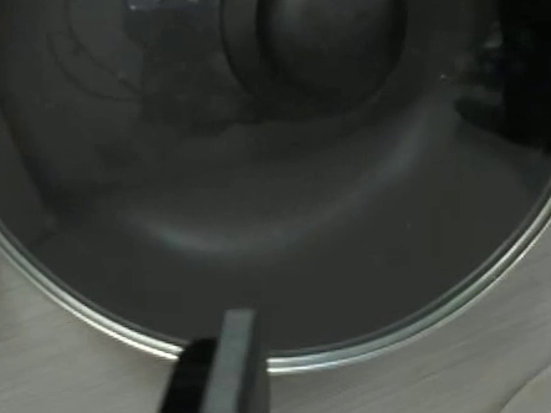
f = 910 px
**How far does the point at (60, 404) sit from the point at (315, 343)?
[A] 1.5 in
[B] 6.0 in
[C] 12.2 in
[D] 3.0 in**
[B] 6.0 in

**depth of the point at (75, 93)
[A] 25.2 in
[B] 52.4 in
[C] 12.1 in**
[C] 12.1 in

**How much distance separates the camera from the point at (542, 102)?
[A] 22.3 in
[B] 8.1 in
[C] 4.9 in
[D] 13.5 in**
[D] 13.5 in

**What's the distance from my viewpoint to the point at (434, 315)?
[A] 6.7 in
[B] 13.2 in
[C] 25.9 in
[D] 3.4 in**
[B] 13.2 in

**Depth to the point at (270, 100), please.
[A] 2.0 in
[B] 11.0 in
[C] 6.2 in
[D] 3.5 in**
[B] 11.0 in

